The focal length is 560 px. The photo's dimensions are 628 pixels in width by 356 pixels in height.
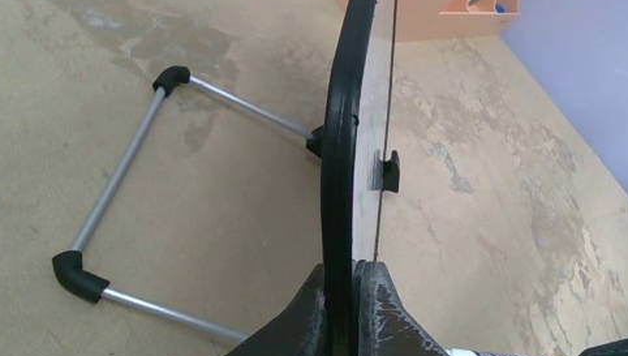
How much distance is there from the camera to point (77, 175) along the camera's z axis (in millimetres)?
281

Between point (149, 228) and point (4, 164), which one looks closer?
point (4, 164)

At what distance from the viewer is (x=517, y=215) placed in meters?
0.51

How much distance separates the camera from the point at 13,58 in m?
0.30

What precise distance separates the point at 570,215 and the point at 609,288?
0.09m

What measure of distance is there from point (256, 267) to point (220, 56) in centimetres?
15.7

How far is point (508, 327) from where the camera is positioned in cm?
40.9

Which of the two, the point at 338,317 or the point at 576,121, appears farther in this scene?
the point at 576,121

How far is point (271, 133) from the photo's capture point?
1.233ft

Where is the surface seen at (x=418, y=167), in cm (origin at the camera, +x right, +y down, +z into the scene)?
(8.7, -0.8, 45.6)

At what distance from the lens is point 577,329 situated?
1.522 ft

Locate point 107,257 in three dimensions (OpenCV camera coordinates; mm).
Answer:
(-92, 36, 266)

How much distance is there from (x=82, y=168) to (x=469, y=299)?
269 mm

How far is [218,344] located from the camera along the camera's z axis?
27.1 centimetres

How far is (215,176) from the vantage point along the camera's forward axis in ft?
1.08

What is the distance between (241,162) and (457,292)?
0.18m

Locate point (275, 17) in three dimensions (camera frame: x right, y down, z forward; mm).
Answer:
(-29, -128, 456)

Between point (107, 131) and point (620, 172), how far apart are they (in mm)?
719

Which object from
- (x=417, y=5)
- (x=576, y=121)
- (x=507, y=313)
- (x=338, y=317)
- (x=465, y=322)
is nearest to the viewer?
(x=338, y=317)

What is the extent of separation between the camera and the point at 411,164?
45.3cm

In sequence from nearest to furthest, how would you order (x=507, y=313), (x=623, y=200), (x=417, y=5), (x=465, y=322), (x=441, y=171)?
(x=465, y=322)
(x=507, y=313)
(x=441, y=171)
(x=417, y=5)
(x=623, y=200)

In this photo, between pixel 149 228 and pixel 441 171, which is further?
pixel 441 171

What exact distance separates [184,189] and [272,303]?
0.253 ft
